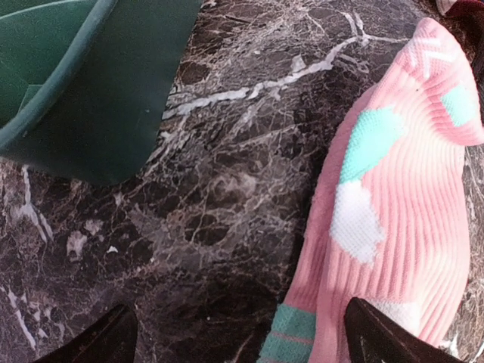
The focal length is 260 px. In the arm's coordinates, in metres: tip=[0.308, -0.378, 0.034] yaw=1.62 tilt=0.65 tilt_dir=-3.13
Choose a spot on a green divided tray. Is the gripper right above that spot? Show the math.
Green divided tray: at (88, 66)
Where the gripper would land: (240, 308)
Offset right in the image ≈ -0.034 m
Offset up in the image ≈ 0.067 m
Image right, in the arm's axes = (cos(yaw), sin(yaw)) = (cos(1.62), sin(1.62)) = (-0.049, 0.999)
Image up, in the arm's axes = (-sin(yaw), cos(yaw)) = (-0.999, -0.049)
Move = offset right × image right + offset up × image up = -0.034 × (-0.049, 0.999) + 0.067 × (-0.999, -0.049) = (-0.065, -0.037) m
Goal = tip + move = (0.308, -0.378) + (-0.065, -0.037) = (0.243, -0.415) m
Length of the move = √((-0.065)² + (-0.037)²) = 0.075 m
Lined up (within 0.02 m)? 0.075 ≥ 0.02, so no
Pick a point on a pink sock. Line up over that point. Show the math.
Pink sock: at (397, 252)
Where the gripper would land: (240, 308)
Offset right in the image ≈ 0.064 m
Offset up in the image ≈ 0.023 m
Image right, in the arm's axes = (cos(yaw), sin(yaw)) = (cos(1.62), sin(1.62)) = (-0.049, 0.999)
Image up, in the arm's axes = (-sin(yaw), cos(yaw)) = (-0.999, -0.049)
Move = offset right × image right + offset up × image up = 0.064 × (-0.049, 0.999) + 0.023 × (-0.999, -0.049) = (-0.026, 0.063) m
Goal = tip + move = (0.308, -0.378) + (-0.026, 0.063) = (0.282, -0.315) m
Length of the move = √((-0.026)² + 0.063²) = 0.068 m
Lined up before the move (within 0.02 m)? 0.068 ≥ 0.02, so no
